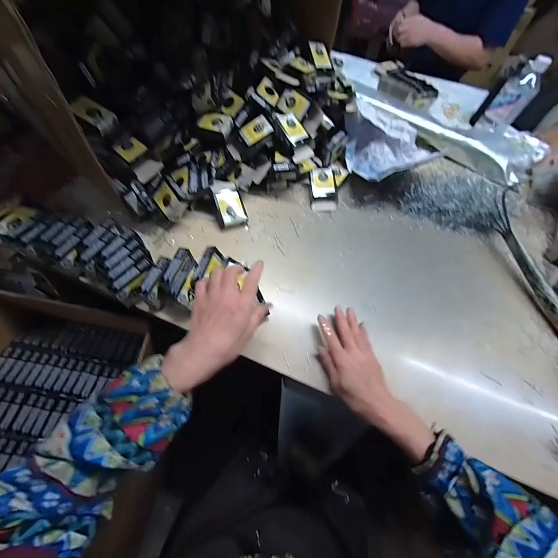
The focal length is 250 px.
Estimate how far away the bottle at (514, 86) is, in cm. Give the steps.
Endpoints: (546, 55), (489, 123)
True span: about 23.1 cm
Apparent span = sqrt((546 - 489)^2 + (123 - 55)^2) = 89 px
Depth = focal length * true span / apparent span = 250 * 23.1 / 89 = 64.9 cm
